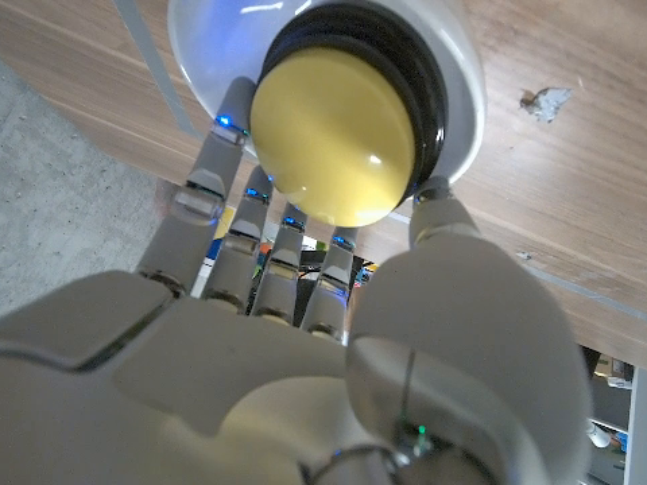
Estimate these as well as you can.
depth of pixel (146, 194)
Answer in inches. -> Depth: 30.8 inches.
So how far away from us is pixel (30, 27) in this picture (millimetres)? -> 278 millimetres, roughly.
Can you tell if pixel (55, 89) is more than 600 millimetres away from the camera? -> no
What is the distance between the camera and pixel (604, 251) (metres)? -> Maybe 0.283 metres.
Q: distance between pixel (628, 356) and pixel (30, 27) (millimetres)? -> Estimated: 1037 millimetres.
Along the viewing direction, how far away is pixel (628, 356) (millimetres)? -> I'd estimate 607 millimetres.
